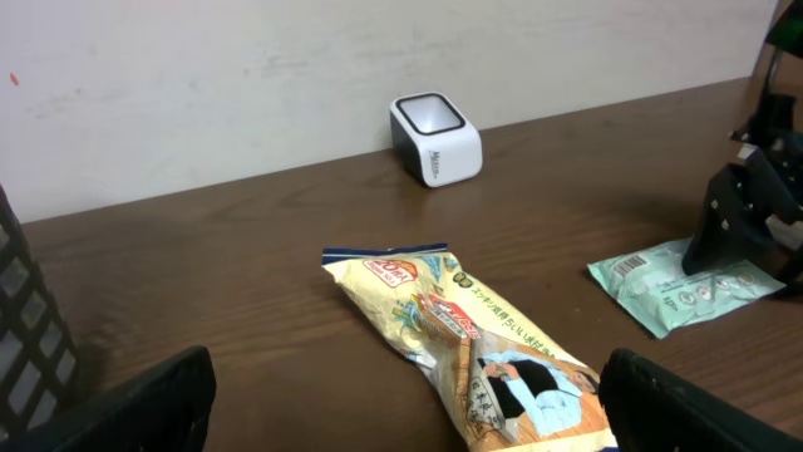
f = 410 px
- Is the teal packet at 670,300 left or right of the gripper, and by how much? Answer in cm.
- Right 20.5 cm
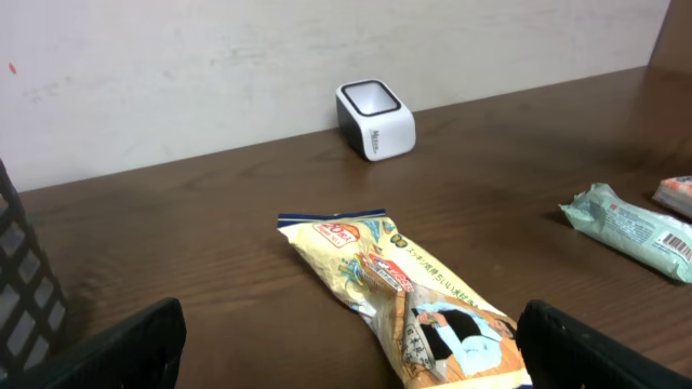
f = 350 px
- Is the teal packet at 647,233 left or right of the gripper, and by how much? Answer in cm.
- Right 26.0 cm
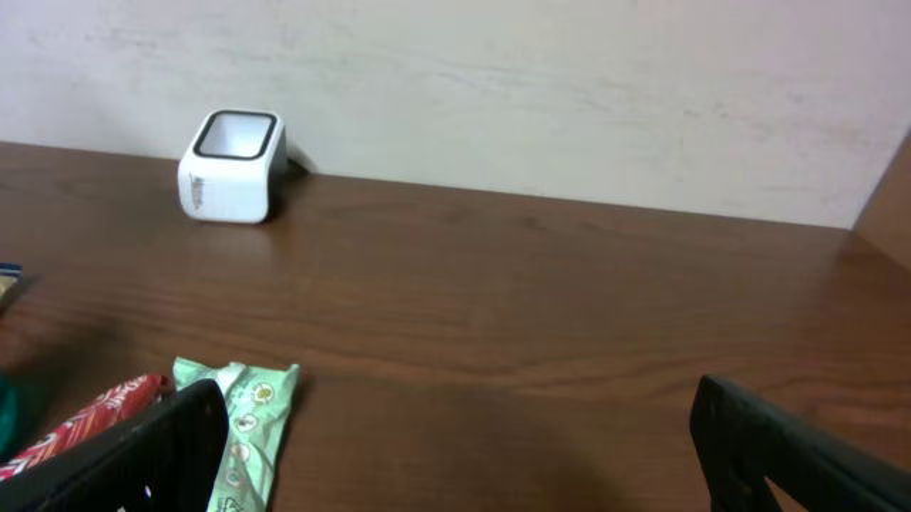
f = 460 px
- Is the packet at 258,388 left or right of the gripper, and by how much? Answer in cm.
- Left 11.0 cm
